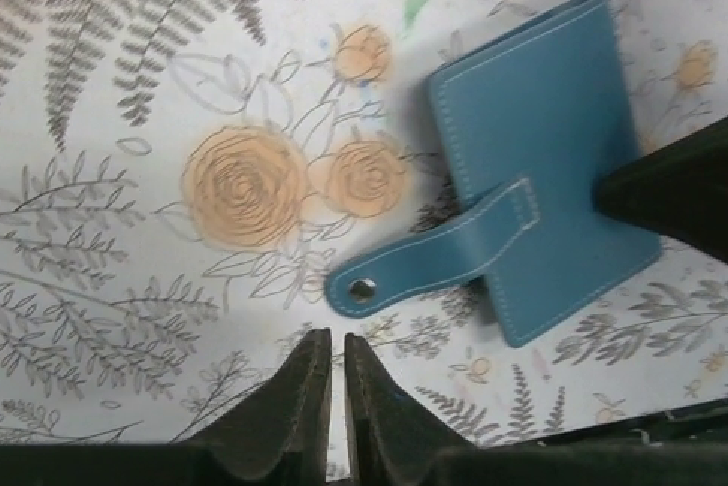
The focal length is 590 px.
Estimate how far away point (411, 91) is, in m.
0.197
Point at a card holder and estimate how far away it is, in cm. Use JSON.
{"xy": [531, 108], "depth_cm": 19.1}
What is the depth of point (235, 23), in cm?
17.5
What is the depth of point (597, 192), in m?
0.209
